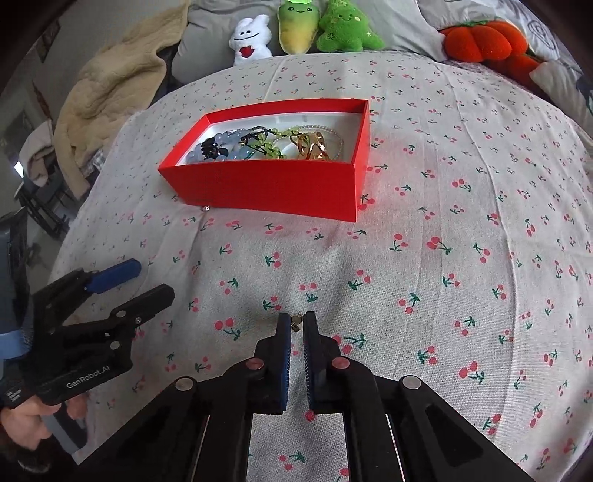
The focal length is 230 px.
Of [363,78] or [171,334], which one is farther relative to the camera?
[363,78]

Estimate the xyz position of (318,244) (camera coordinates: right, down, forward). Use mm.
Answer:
(14, -11, 156)

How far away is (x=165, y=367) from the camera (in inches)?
5.26

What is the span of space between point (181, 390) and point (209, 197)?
17.3 centimetres

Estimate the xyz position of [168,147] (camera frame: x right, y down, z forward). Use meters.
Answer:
(-0.213, -0.185, 0.298)

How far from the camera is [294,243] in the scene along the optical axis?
160mm

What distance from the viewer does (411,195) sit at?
16.2 centimetres

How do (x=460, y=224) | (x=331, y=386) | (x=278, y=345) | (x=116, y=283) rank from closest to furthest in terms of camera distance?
(x=331, y=386) → (x=278, y=345) → (x=460, y=224) → (x=116, y=283)

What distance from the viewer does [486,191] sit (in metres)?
0.144

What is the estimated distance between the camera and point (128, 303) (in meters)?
0.122

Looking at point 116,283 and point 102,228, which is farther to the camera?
point 102,228

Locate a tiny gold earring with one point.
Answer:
(296, 322)

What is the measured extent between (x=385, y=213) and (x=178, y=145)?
20.4 cm

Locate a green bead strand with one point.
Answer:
[270,139]

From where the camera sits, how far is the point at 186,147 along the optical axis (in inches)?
7.68

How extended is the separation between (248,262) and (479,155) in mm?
252

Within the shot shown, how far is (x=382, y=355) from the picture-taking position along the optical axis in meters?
0.111

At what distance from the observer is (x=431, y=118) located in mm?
209

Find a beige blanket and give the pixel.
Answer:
(108, 96)

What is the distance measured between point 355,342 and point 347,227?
0.081m
